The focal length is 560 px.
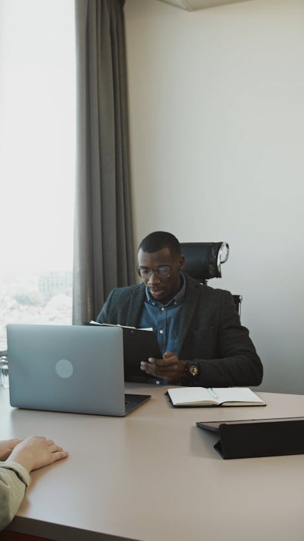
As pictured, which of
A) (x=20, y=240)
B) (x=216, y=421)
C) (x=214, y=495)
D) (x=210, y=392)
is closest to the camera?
(x=214, y=495)

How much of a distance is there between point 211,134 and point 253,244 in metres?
0.80

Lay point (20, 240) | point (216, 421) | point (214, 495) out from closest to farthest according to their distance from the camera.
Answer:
point (214, 495), point (216, 421), point (20, 240)

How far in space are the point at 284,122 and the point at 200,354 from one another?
1.87 metres

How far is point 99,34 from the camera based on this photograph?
12.1ft

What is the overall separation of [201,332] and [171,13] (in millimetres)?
2515

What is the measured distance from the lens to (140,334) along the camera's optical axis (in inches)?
76.8

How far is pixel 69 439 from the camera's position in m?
1.48

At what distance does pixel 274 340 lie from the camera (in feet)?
11.9

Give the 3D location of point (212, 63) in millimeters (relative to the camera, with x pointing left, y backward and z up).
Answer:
(-407, -3786, 1386)

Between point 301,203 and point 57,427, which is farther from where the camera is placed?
point 301,203

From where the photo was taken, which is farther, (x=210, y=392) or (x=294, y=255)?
(x=294, y=255)

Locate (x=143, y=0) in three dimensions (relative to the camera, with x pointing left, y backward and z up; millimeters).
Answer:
(62, -3998, 1910)

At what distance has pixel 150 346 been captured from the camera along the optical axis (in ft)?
6.50

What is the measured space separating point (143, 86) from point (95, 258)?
1.34 metres

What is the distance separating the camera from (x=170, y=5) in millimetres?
3900

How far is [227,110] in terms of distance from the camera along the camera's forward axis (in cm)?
375

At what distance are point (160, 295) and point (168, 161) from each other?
172cm

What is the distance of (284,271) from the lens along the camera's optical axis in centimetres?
360

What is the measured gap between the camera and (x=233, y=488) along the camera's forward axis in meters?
1.13

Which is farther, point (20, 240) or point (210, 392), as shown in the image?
point (20, 240)

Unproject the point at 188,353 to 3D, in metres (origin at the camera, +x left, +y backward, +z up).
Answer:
(-0.16, -2.44, -0.36)

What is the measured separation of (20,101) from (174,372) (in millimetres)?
2131
